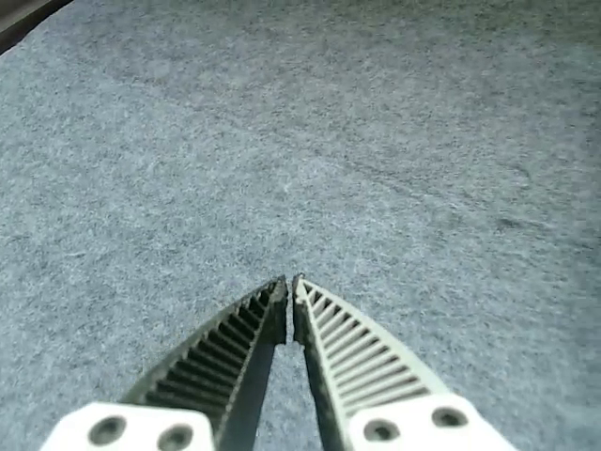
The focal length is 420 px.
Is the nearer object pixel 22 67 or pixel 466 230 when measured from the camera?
pixel 466 230

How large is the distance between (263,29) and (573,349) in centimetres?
29.1

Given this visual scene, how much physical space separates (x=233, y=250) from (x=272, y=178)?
0.050m

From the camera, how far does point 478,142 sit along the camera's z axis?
0.766 feet

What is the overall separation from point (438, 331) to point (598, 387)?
6.1 centimetres

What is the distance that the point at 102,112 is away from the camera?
0.304 meters

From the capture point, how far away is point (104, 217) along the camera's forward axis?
249mm

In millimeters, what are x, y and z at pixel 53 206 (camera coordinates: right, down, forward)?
(-151, -12, 261)

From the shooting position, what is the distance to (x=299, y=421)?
0.561ft

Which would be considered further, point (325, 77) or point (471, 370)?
point (325, 77)

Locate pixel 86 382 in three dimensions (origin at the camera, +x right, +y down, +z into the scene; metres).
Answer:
(-0.098, 0.072, 0.195)

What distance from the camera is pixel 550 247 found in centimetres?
19.3

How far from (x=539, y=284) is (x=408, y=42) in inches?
7.33

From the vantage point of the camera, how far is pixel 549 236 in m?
0.197

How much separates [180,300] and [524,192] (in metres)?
0.179

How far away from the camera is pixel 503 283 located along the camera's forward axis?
0.188 metres

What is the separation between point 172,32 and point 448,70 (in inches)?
8.73

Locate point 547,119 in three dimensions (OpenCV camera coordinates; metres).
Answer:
(0.136, -0.058, 0.234)

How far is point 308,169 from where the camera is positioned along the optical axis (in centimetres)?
24.3

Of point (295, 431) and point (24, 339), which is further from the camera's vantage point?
point (24, 339)

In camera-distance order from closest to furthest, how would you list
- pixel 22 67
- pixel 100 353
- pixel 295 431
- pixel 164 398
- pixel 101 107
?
pixel 164 398, pixel 295 431, pixel 100 353, pixel 101 107, pixel 22 67

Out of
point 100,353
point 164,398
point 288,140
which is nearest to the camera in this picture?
point 164,398

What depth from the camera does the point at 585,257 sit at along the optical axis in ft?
0.617
